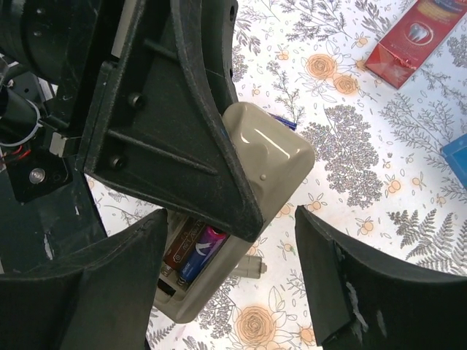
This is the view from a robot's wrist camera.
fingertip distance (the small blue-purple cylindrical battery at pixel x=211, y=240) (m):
0.017
